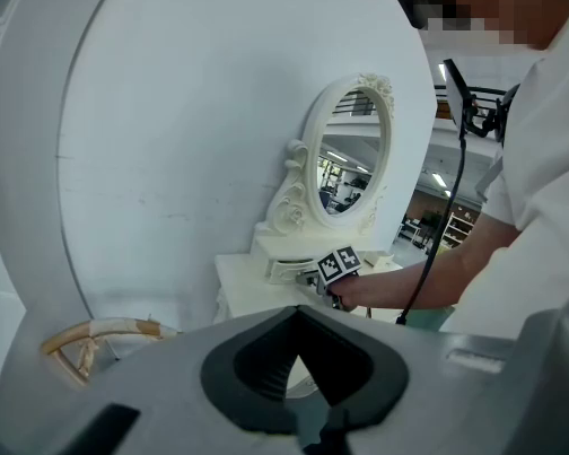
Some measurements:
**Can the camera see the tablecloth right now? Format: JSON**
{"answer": false}

**Point to the dressing table, then give the depth in m. Format: JSON**
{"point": [252, 285], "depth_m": 0.495}

**Does the spot at (338, 302) or the spot at (156, 252) sit farther from the camera? Format: JSON**
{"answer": "spot at (156, 252)"}

**The spot at (435, 192) is how far from the camera (m)? Format: JSON**
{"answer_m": 4.159}

